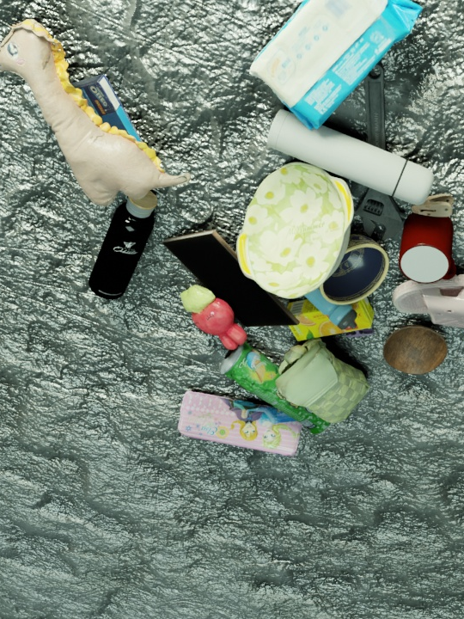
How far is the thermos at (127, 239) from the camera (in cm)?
122.0
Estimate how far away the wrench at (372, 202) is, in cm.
107.5
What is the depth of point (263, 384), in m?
1.365
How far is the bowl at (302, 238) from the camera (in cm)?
111.1
